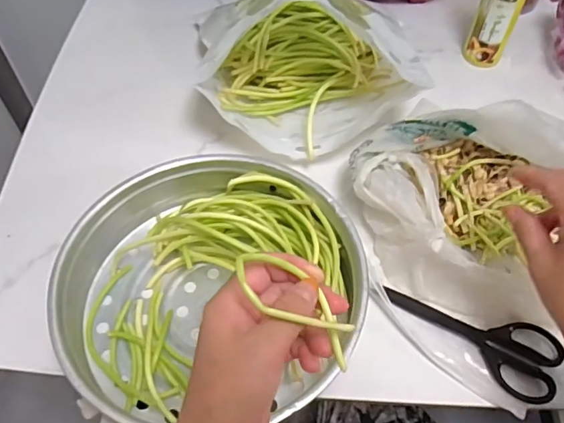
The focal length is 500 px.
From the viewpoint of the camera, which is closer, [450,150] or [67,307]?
[67,307]

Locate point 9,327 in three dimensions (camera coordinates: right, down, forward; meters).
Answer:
(-0.251, 0.107, 0.466)

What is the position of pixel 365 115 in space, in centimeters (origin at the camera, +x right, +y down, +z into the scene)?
(9.6, -11.1, 57.1)

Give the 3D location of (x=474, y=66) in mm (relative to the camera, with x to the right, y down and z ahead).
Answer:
(271, -204, 694)

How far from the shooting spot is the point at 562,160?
1.485ft

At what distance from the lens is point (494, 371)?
42.4 cm

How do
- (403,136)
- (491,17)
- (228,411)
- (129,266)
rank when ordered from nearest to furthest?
(228,411)
(129,266)
(403,136)
(491,17)

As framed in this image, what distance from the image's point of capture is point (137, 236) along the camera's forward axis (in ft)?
1.655

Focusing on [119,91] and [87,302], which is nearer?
[87,302]

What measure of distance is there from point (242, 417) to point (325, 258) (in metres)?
0.227

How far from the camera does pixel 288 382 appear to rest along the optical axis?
42.1 centimetres

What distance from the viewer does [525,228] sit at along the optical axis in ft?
1.192

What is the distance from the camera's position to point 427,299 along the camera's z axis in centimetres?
46.7

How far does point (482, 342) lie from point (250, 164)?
27.8cm

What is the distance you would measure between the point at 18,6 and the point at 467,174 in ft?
3.520

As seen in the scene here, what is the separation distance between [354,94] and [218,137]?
175 millimetres

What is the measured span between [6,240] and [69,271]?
0.132m

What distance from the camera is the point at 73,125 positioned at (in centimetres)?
62.6

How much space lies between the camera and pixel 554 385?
0.411m

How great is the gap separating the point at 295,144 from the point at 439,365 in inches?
10.76

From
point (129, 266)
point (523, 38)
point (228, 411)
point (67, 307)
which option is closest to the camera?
point (228, 411)

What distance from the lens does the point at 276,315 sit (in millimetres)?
271

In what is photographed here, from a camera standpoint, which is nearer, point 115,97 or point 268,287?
point 268,287
